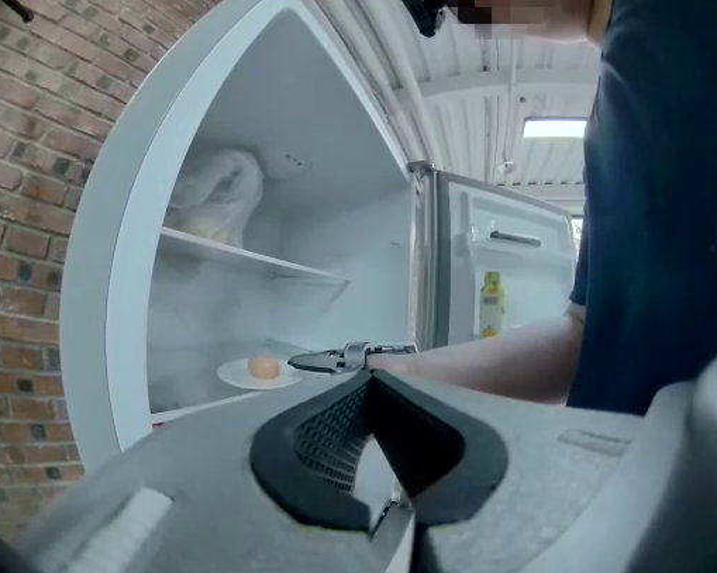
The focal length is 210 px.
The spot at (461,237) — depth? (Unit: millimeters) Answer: 407 mm.
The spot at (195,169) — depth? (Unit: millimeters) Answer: 279 mm.
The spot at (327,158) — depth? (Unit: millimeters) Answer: 361 mm.
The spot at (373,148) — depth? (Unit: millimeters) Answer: 331 mm.
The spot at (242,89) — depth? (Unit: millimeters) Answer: 199 mm.
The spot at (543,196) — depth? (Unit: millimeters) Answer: 2153 mm.
